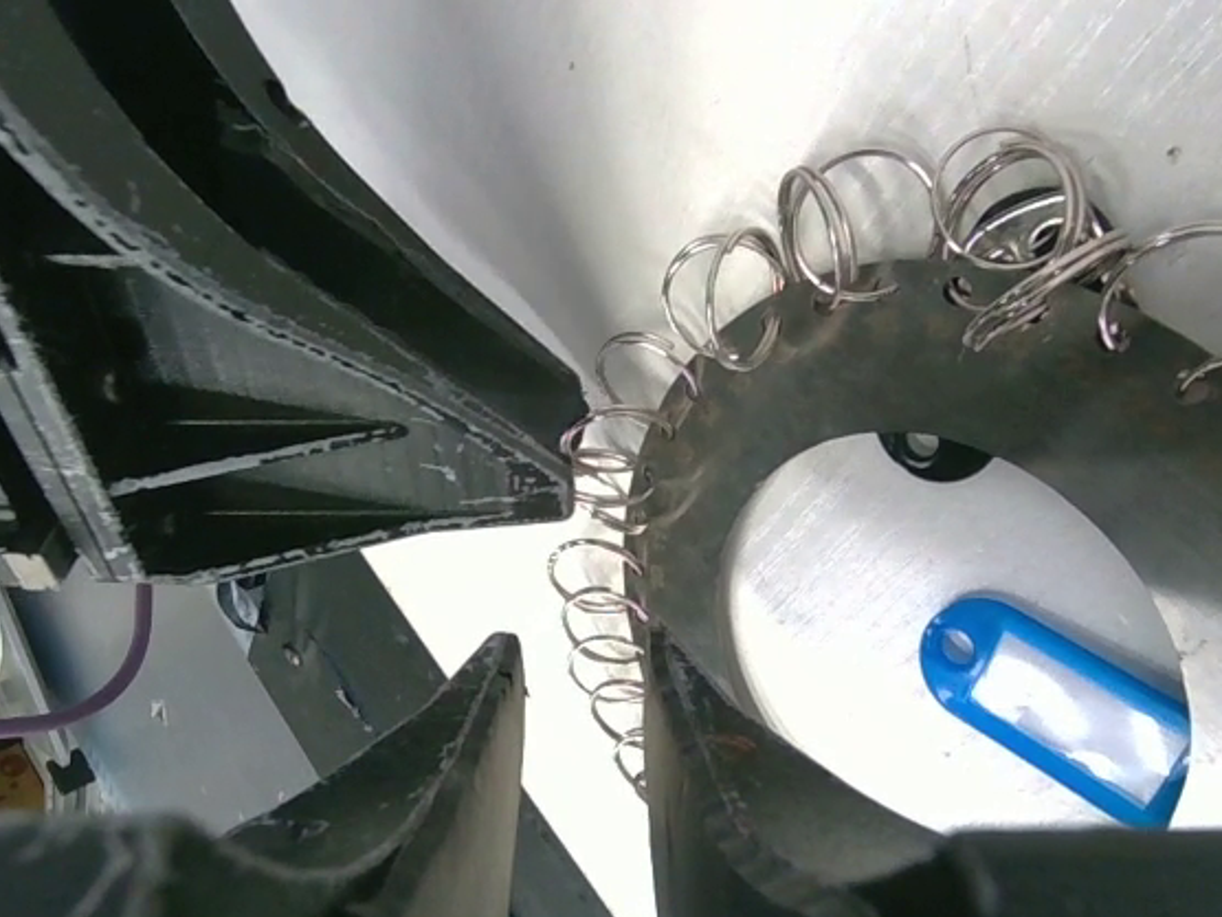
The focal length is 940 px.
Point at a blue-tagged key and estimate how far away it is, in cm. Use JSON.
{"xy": [1025, 682], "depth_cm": 13.6}
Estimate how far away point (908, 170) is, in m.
0.139
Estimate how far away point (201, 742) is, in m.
0.483
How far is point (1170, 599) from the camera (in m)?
0.127
